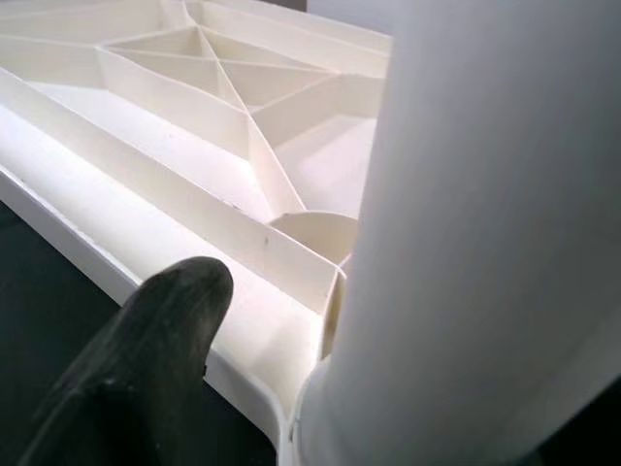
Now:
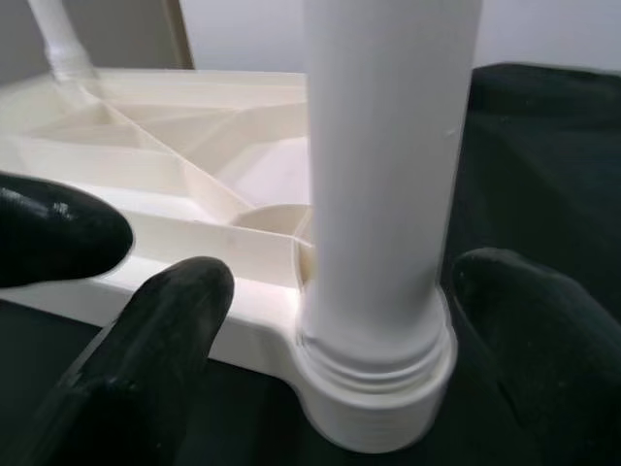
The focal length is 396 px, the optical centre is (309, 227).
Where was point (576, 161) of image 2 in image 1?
out of view
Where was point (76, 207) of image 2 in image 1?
moved
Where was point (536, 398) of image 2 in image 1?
on the gripper
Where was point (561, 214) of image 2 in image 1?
out of view
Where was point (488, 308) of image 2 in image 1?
out of view
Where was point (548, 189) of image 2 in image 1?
out of view
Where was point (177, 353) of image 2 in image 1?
on the gripper
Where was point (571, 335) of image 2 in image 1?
on the gripper
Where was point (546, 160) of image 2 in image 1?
out of view
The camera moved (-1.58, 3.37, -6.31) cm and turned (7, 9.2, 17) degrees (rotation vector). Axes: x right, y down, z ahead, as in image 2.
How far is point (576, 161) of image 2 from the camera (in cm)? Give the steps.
In image 1: out of view, so can't triangulate
Depth by eye ≈ 30.9 cm
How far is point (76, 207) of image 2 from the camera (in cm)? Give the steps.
In image 1: it moved, so can't triangulate
Depth by eye ≈ 8.0 cm
